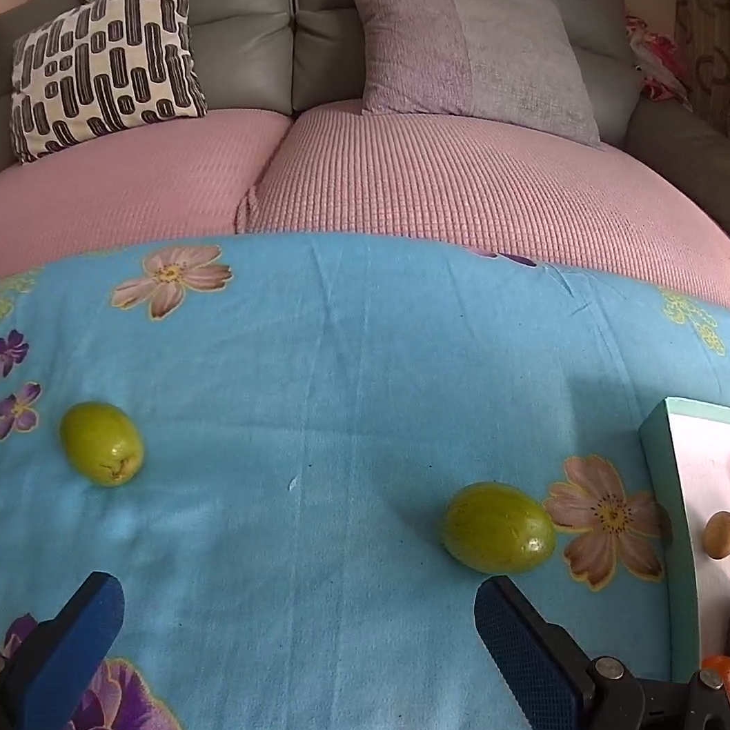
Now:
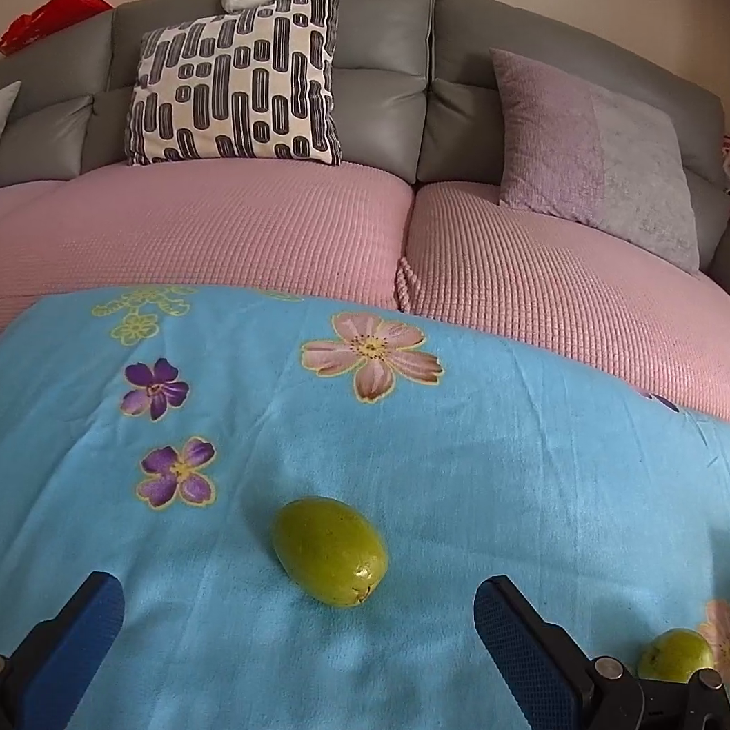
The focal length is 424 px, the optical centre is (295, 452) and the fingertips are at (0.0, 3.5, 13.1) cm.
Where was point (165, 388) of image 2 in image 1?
[14, 352]
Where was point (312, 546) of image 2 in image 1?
[73, 438]
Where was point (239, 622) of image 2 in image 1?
[46, 511]
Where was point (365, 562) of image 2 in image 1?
[114, 445]
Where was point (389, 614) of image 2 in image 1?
[152, 489]
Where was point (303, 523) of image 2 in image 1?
[69, 422]
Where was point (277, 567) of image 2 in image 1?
[70, 465]
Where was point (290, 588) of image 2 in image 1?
[81, 480]
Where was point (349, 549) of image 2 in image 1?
[97, 435]
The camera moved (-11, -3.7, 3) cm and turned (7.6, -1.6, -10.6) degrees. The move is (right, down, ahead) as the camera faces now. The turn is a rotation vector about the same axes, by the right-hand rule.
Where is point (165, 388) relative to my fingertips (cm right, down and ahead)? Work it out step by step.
Same point in image 1: (14, 352)
Lens distortion: too large to triangulate
Depth ≈ 24.0 cm
Right of the camera ≈ -7.7 cm
Down from the camera ≈ -3.7 cm
Offset = (right, down, depth) - fingertips = (-7.7, -3.7, 24.0) - (0.0, 3.5, 13.1) = (-7.7, -7.2, 10.9) cm
Between the fingers? no
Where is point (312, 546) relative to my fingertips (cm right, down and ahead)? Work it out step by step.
Same point in image 1: (73, 438)
Lens distortion: too large to triangulate
Depth ≈ 16.0 cm
Right of the camera = (x - centre x) × depth / focal length = (312 - 295) × 16.0 / 424 = 0.6 cm
Down from the camera = (y - centre y) × depth / focal length = (546 - 452) × 16.0 / 424 = 3.5 cm
Offset = (right, down, depth) - fingertips = (0.6, 3.5, 16.0) - (0.0, 3.5, 13.1) = (0.6, 0.0, 2.9) cm
Between the fingers? no
